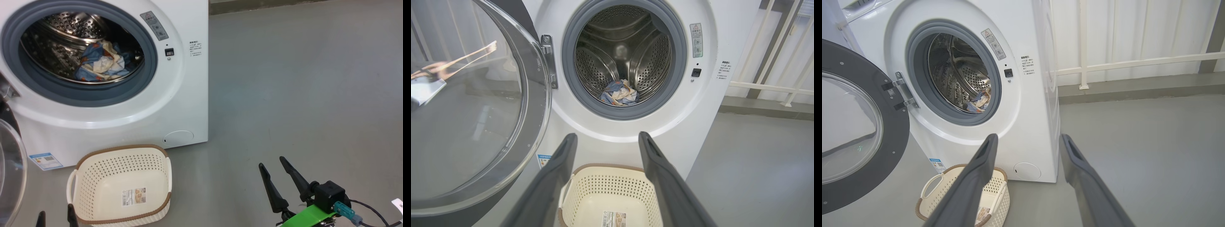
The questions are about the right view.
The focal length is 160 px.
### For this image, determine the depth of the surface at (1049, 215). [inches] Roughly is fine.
19 inches

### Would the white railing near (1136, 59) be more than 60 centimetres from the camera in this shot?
yes

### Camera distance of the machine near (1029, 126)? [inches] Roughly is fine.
18 inches

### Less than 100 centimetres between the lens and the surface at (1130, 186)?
yes

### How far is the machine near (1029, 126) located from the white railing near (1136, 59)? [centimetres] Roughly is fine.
101 centimetres

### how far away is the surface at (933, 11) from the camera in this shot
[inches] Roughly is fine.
15 inches

